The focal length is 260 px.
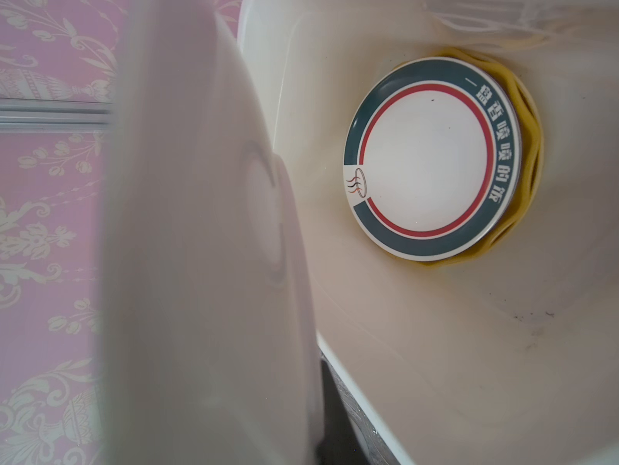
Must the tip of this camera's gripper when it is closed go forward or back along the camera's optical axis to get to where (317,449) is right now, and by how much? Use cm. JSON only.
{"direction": "back", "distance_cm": 3.5}

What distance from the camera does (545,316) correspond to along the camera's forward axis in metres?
0.247

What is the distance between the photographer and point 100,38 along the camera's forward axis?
14.09 inches

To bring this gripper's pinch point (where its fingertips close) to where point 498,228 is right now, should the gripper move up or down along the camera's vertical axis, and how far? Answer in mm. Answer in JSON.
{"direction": "up", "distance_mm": 52}

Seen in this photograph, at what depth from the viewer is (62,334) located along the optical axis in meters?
0.414

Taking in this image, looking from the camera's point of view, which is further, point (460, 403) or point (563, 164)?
point (563, 164)

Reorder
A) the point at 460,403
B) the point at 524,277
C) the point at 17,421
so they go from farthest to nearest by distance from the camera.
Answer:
the point at 17,421 > the point at 524,277 > the point at 460,403

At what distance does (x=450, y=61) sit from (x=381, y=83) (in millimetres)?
71

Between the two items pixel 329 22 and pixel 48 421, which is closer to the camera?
pixel 329 22

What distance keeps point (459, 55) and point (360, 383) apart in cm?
26.1

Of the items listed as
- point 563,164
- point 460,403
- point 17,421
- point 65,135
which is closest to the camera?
point 460,403

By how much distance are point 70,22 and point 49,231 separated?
0.305m

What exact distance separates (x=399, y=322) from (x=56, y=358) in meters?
0.527

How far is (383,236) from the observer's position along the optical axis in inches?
12.33

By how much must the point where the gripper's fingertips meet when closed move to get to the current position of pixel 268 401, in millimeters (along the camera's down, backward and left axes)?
(19, -17, 12)

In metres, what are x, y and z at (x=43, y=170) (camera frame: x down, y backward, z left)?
(-0.102, -0.433, 0.466)

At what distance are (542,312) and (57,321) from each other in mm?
651

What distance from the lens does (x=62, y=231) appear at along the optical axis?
43.5cm

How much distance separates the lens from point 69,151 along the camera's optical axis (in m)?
0.458

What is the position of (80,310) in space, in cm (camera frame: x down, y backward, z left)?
(12.5, -43.1, 39.2)

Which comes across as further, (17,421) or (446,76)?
(17,421)

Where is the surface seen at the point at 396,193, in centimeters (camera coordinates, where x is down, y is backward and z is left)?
(-4.1, -29.8, -9.8)

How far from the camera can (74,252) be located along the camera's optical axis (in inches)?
17.28

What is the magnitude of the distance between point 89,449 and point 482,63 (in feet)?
2.290

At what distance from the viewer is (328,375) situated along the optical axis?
0.266ft

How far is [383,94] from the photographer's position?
0.918ft

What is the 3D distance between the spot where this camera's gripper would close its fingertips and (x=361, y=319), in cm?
15.7
